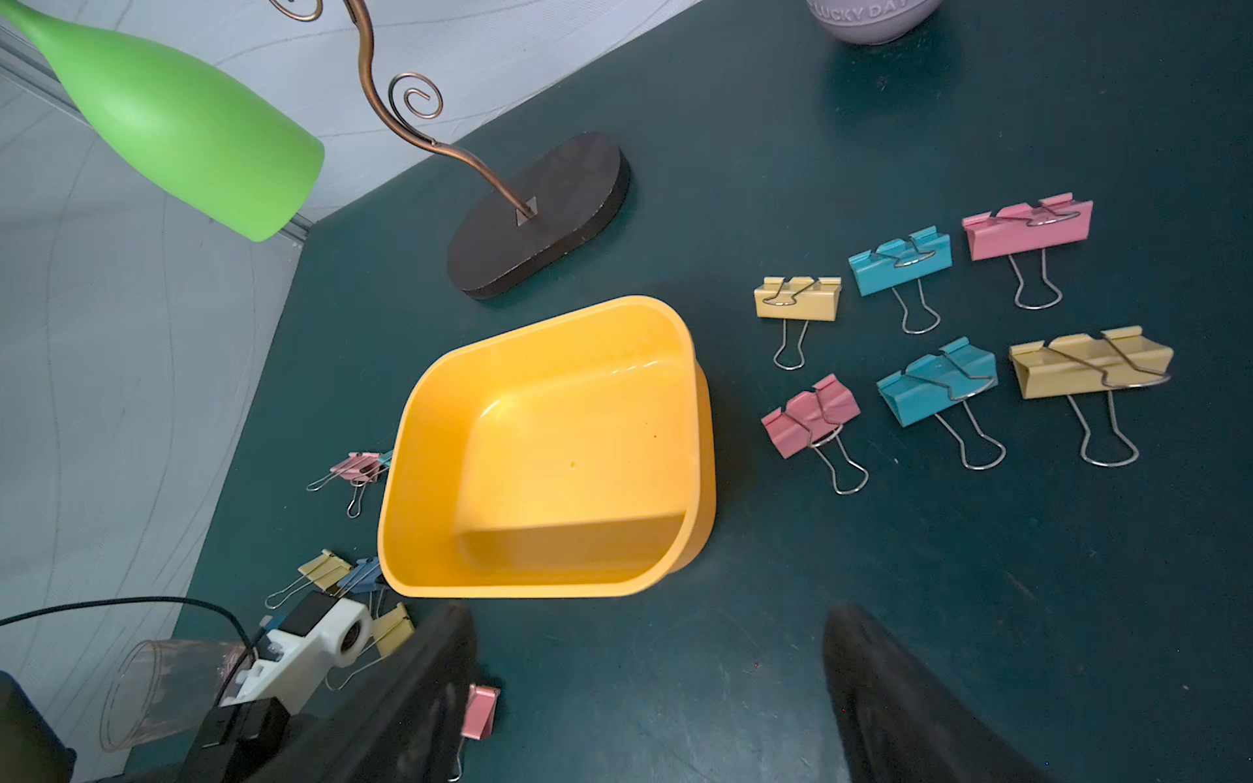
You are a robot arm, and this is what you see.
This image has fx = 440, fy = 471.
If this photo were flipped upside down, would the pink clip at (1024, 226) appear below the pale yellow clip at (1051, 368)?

yes

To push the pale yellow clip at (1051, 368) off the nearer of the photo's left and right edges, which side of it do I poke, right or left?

left

